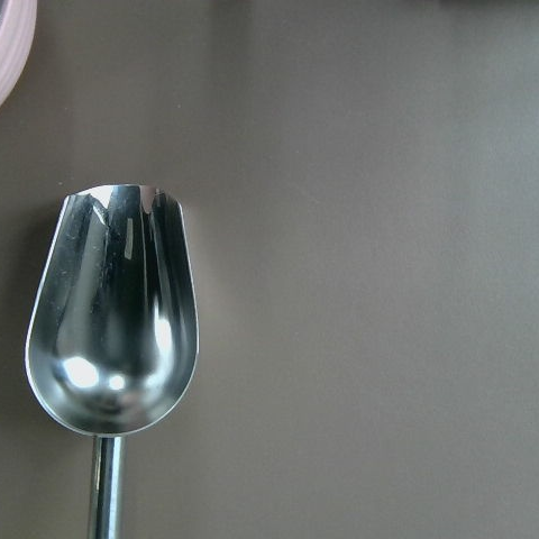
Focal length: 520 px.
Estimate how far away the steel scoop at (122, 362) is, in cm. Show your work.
Real size ≈ 9.7 cm
Edges: (26, 338), (190, 380)
Size in pixels = √((190 − 26)² + (380 − 338)²) = 169 px
Depth = focal length × real size ÷ size in pixels = 520 × 9.7 ÷ 169 = 29.8 cm
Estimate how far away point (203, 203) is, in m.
0.327
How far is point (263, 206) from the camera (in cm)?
32.7
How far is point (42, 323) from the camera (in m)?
0.300
